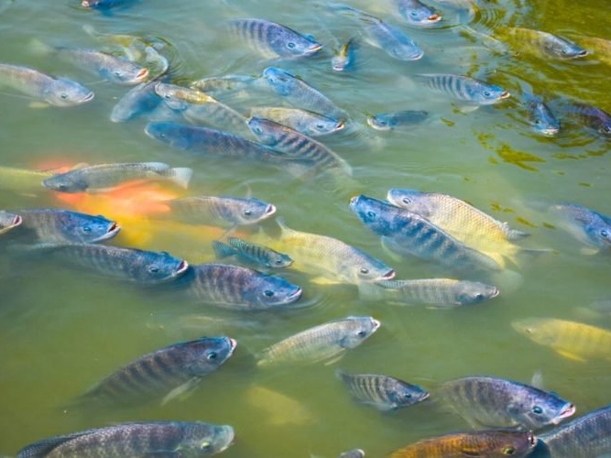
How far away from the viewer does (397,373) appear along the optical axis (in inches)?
180

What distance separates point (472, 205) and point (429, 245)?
88 centimetres

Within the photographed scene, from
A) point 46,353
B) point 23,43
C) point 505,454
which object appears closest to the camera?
point 505,454

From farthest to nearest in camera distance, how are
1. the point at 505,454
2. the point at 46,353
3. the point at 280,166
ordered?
1. the point at 280,166
2. the point at 46,353
3. the point at 505,454

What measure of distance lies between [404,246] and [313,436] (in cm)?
165

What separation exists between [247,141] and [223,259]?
51.9 inches

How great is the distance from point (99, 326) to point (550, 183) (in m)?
4.05

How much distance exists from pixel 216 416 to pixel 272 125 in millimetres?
2658

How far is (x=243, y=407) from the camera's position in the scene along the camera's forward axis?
4.29 metres

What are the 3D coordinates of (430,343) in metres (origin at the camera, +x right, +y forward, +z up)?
(0.86, 4.77, -0.79)

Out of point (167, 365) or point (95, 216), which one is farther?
point (95, 216)

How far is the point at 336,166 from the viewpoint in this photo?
19.5 ft

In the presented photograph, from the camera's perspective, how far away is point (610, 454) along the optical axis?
3.98 m

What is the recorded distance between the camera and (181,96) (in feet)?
20.7

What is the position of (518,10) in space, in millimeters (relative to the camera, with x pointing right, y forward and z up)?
(2694, 8750, 2769)

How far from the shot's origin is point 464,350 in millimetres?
4751

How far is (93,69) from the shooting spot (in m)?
6.75

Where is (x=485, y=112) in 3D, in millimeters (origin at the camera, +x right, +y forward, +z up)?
(1804, 6939, 1174)

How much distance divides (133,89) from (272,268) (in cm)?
261

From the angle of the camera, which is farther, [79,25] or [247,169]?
[79,25]

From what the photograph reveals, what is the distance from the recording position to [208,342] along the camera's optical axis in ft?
14.0

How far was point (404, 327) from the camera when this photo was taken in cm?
482
